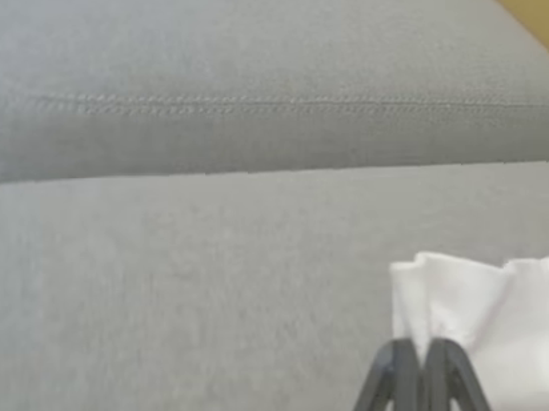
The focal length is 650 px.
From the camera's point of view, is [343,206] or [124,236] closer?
[124,236]

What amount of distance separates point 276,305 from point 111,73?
283mm

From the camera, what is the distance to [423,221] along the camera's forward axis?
344 mm

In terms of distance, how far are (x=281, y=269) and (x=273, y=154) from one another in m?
0.232

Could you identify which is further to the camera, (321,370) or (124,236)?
(124,236)

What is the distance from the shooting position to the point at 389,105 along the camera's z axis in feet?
1.795

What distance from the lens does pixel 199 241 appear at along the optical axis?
31.6cm

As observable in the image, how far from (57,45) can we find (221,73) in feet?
0.370

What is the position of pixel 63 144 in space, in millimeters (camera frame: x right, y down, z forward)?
(-139, -39, 488)

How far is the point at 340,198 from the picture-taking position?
35.8cm

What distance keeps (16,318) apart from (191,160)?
0.834 feet

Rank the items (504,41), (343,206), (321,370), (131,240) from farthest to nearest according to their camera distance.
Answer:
(504,41), (343,206), (131,240), (321,370)

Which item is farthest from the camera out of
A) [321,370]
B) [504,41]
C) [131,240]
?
[504,41]

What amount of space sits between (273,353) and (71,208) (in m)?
0.133

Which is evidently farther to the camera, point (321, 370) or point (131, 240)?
point (131, 240)

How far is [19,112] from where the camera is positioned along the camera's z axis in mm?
490

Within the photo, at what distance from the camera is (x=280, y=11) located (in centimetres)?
58.5

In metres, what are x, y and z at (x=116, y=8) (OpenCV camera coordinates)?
(-0.115, -0.147, 0.555)

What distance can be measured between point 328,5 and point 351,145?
144 mm

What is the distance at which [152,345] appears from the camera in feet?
0.842

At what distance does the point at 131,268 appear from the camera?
0.295 m

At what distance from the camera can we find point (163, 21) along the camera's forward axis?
54.8 centimetres

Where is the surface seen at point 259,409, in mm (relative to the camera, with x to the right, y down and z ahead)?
(-6, 73, 233)
